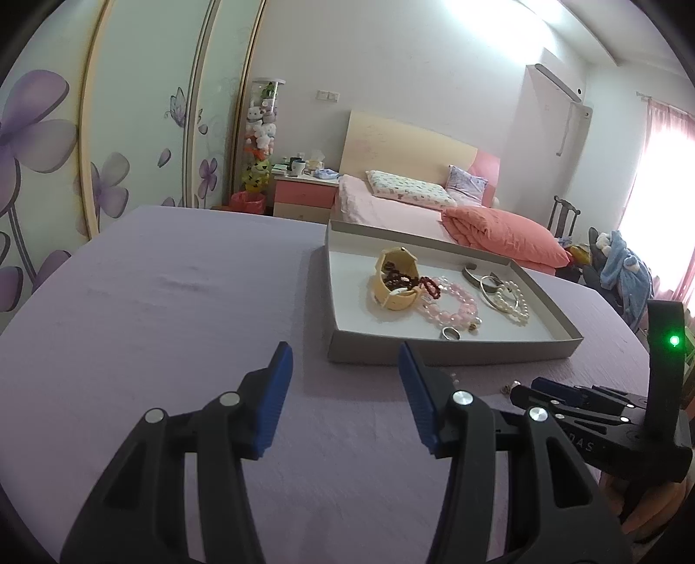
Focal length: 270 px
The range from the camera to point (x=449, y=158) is 203 cm.
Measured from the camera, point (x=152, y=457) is 4 cm away.
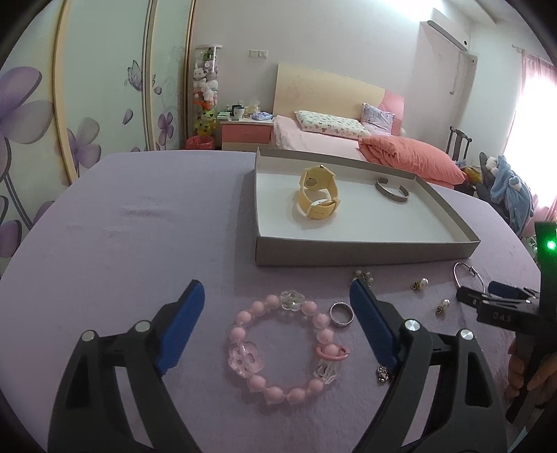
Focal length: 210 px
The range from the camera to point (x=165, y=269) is 17 cm.
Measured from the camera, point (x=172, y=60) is 117 cm away.
